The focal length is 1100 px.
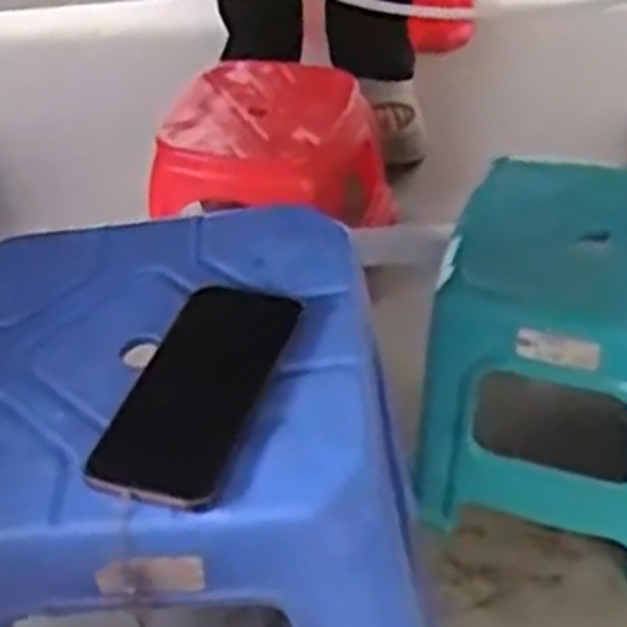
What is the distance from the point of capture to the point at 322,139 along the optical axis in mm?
1216

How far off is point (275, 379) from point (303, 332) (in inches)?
1.35

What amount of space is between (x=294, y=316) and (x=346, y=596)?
0.170 meters

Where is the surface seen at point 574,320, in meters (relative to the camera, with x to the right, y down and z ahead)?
(0.208, 0.005, 0.891)

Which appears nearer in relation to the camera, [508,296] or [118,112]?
[508,296]

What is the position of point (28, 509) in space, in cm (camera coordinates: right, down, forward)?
(-15.1, 10.4, 57.7)

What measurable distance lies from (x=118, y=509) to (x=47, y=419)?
0.087 metres

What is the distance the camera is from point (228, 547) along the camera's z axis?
57.1cm

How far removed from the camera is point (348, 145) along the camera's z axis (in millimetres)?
1270

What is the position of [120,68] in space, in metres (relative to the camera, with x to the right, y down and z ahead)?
(-0.333, -0.424, 1.872)

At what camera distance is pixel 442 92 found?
1.682m

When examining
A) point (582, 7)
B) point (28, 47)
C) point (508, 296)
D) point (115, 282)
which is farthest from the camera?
point (28, 47)

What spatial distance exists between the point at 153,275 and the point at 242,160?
51.7 cm

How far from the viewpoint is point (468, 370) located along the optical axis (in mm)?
949

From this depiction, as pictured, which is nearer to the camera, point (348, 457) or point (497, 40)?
point (348, 457)

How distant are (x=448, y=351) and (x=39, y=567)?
1.548 feet

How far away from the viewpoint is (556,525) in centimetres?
100.0

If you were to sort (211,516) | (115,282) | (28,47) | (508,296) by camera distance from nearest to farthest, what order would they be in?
(211,516)
(115,282)
(508,296)
(28,47)

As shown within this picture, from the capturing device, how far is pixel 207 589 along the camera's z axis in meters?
0.584

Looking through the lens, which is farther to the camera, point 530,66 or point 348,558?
point 530,66

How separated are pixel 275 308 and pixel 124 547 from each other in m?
0.174

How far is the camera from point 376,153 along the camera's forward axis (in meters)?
1.320

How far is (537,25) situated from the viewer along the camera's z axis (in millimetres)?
1619
